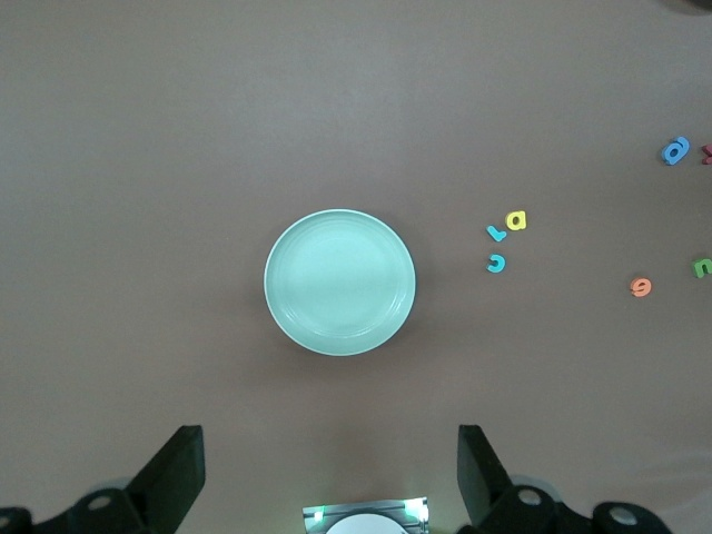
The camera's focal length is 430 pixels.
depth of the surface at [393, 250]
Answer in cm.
56.8
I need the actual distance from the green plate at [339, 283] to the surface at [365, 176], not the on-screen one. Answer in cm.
14.6
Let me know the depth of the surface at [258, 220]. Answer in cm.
57.0
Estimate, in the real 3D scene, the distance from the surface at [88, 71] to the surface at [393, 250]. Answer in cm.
43.8
